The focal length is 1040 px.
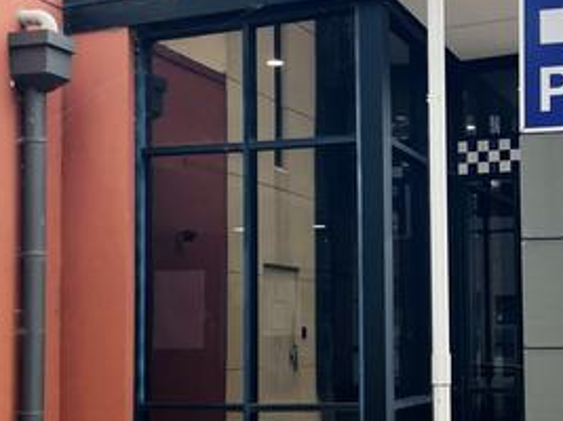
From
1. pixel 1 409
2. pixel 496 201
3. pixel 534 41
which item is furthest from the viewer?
pixel 496 201

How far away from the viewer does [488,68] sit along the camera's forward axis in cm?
1025

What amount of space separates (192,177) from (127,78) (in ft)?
3.31

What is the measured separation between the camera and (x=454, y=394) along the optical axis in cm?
975

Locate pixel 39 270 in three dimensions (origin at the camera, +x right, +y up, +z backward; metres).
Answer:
(-1.91, -0.49, -8.65)

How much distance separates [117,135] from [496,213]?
3.71 m

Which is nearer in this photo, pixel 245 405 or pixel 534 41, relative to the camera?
pixel 534 41

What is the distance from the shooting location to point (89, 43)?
9.22 m

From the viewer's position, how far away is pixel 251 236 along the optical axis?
8581mm

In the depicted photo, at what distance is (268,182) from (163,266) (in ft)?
3.80

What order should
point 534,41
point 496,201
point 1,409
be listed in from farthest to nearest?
1. point 496,201
2. point 1,409
3. point 534,41

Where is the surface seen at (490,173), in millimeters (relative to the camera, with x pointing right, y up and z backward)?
(2068, 373, -10176)

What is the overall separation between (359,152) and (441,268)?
2.21 meters

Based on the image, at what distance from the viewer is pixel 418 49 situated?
9393mm

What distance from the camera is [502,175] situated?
1016 centimetres

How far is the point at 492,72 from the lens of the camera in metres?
10.3

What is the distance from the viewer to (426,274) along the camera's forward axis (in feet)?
30.9

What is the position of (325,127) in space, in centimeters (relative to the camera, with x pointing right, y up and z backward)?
(36, 68, -850)

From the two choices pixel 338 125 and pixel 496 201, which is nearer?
pixel 338 125

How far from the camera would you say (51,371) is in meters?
8.86

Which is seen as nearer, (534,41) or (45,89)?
(534,41)

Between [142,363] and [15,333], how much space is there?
101 cm

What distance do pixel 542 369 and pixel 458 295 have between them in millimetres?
4184
